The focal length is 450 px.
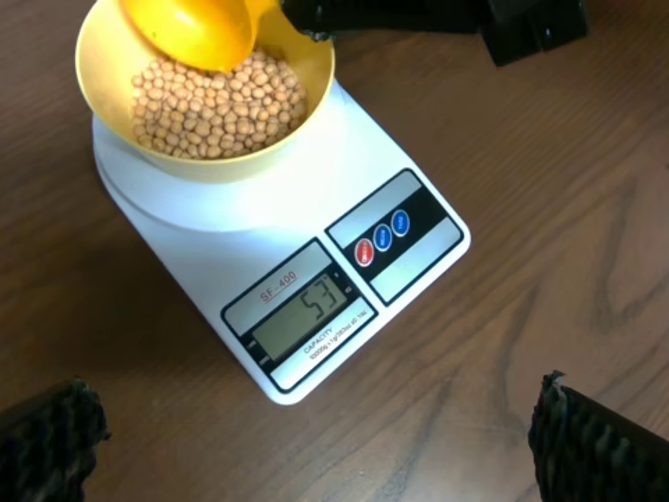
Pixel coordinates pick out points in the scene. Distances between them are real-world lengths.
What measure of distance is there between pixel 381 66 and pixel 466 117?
71 mm

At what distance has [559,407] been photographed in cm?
9.0

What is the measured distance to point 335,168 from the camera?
26.6 centimetres

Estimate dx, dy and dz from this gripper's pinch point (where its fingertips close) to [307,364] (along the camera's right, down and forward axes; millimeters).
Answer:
(-11, 26, 142)

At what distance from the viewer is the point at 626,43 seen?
1.198 feet

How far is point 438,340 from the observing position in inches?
10.47

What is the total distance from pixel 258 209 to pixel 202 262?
41 mm

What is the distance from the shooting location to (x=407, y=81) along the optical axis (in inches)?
12.76

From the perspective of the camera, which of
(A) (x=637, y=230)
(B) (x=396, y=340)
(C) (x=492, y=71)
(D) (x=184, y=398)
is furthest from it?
(C) (x=492, y=71)

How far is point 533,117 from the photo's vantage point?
1.079ft

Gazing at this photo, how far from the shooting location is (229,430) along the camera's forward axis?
236mm

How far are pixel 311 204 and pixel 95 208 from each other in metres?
0.13

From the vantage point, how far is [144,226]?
0.24m

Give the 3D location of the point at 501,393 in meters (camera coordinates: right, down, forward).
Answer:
(0.095, 0.082, 0.261)

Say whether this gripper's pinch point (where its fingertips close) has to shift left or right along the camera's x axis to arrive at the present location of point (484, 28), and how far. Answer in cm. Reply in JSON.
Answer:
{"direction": "right", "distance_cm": 4.9}

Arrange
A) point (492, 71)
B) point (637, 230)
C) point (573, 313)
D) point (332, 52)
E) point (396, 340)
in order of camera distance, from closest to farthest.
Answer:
point (332, 52) < point (396, 340) < point (573, 313) < point (637, 230) < point (492, 71)

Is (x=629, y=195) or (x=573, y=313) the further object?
(x=629, y=195)

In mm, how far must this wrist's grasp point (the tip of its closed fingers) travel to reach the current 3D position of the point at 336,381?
161

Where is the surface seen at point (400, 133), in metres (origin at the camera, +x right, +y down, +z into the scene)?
(0.045, -0.080, 0.309)

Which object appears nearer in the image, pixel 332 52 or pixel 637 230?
pixel 332 52

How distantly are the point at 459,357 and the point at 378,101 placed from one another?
0.586 feet

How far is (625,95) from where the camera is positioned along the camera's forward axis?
0.35m

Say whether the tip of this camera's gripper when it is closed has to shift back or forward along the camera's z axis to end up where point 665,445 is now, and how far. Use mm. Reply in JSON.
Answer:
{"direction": "back", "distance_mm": 25}

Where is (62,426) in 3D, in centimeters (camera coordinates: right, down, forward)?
(-5.1, 3.3, 8.3)

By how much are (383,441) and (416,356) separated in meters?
0.05

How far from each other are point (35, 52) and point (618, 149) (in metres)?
0.41

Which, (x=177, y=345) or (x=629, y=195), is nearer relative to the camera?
(x=177, y=345)
